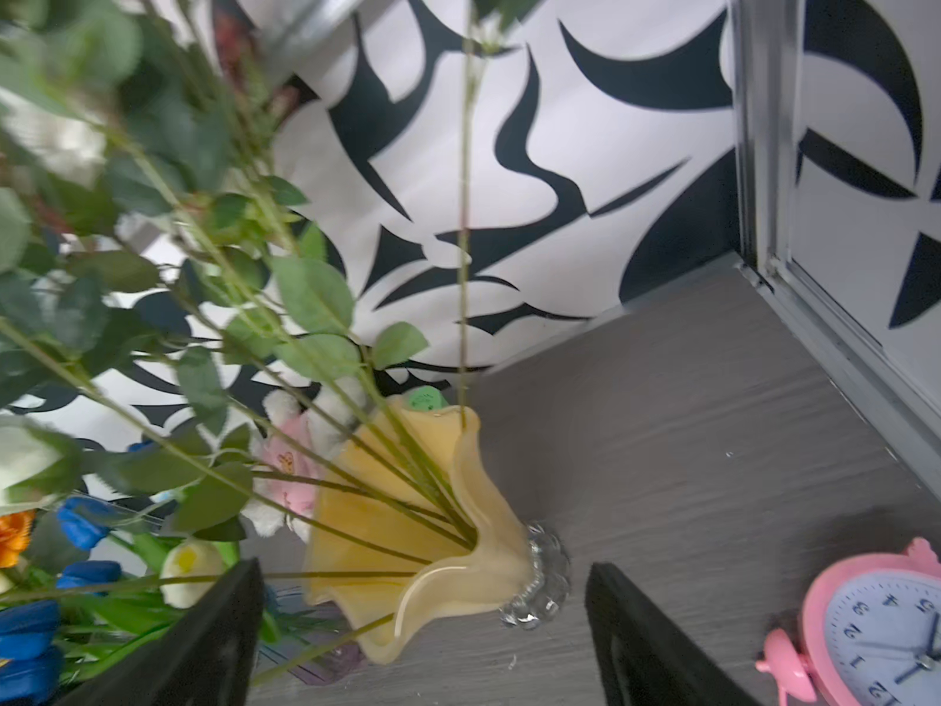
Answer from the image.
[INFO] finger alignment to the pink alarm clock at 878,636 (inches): 10 right; 6 down
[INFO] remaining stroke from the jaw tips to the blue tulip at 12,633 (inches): 4
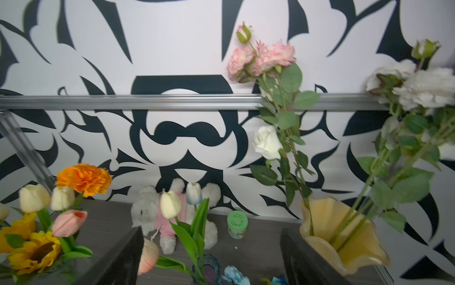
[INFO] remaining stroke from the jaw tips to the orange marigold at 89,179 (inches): 6
